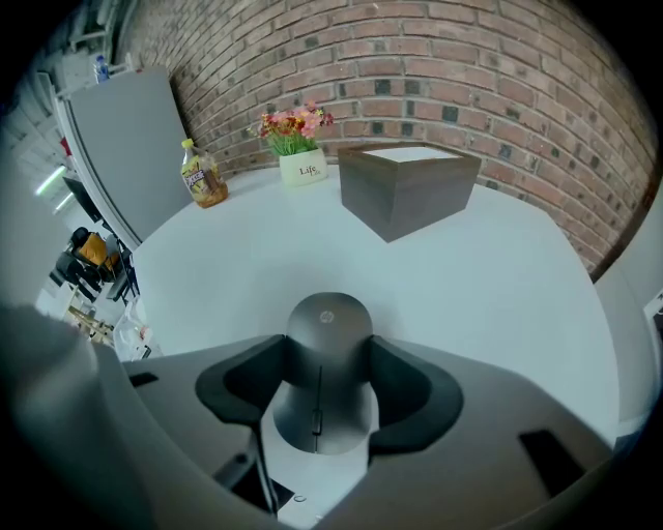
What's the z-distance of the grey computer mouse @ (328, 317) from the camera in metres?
0.098m
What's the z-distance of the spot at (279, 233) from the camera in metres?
0.244m
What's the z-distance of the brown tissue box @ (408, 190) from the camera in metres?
0.151m
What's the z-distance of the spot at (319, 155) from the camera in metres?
0.349m
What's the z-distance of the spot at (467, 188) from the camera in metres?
0.195m
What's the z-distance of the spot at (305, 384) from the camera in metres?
0.080m
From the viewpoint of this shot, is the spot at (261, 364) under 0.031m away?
no
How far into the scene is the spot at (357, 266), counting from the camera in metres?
0.179m
